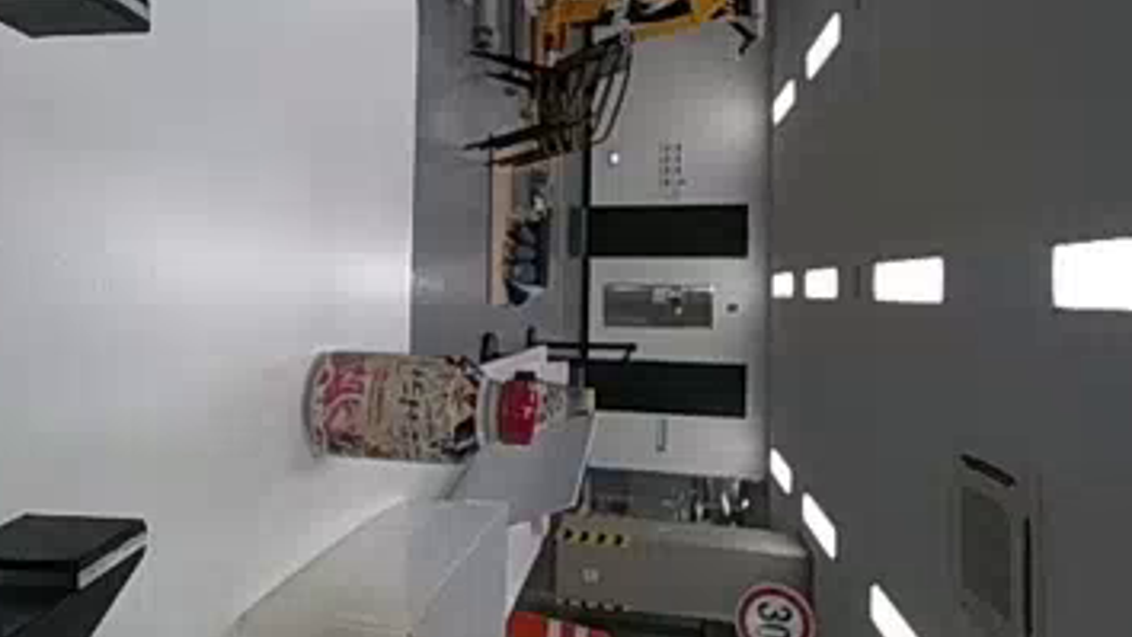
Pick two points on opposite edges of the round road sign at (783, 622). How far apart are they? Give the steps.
Physical size ≈ 45.2 cm
Edge pixels: (737, 622), (813, 622)
Apparent size = 813 - 737 = 76 px
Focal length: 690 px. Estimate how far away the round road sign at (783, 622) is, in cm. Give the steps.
Depth = focal length × physical size / apparent size = 690 × 45.2 / 76 = 410.4 cm
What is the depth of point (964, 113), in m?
3.992
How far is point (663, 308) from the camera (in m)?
9.731
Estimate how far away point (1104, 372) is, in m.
2.753
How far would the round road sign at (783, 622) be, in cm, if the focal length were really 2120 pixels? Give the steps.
Depth = focal length × physical size / apparent size = 2120 × 45.2 / 76 = 1260.8 cm
